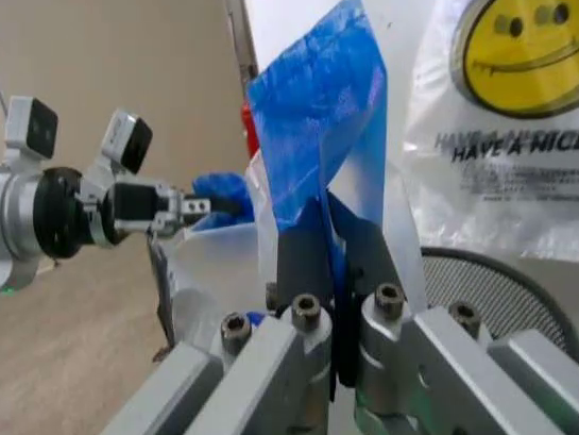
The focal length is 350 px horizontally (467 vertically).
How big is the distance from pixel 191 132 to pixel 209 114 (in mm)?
153

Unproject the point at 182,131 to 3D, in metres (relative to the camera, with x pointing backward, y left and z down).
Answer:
(-2.284, 0.716, -0.430)

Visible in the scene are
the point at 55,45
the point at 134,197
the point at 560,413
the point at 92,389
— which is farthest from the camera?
the point at 55,45

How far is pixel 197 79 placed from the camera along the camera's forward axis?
7.403 feet

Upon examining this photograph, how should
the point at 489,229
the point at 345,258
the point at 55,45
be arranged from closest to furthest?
the point at 345,258, the point at 489,229, the point at 55,45

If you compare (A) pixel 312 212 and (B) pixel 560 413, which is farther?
(A) pixel 312 212

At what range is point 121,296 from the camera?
1432 mm

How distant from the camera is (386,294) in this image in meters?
0.096

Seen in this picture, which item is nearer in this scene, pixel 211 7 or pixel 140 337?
pixel 140 337

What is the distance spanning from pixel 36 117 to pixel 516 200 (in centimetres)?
53.3

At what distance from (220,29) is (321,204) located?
2.369 metres

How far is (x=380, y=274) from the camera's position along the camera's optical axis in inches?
4.02

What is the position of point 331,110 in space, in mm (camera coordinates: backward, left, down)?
(-123, -15, -29)

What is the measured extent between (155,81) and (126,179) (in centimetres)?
207.2

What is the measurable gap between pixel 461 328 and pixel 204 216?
0.284m

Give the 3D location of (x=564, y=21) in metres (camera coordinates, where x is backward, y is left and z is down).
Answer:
(-0.343, -0.277, -0.148)

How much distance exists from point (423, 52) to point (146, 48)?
80.52 inches

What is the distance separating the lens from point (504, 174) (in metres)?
0.409

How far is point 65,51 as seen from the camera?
1.943 m

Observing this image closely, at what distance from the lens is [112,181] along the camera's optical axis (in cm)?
32.9

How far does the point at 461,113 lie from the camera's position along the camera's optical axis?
0.436m

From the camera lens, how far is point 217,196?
1.122 feet

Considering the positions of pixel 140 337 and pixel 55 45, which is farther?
pixel 55 45
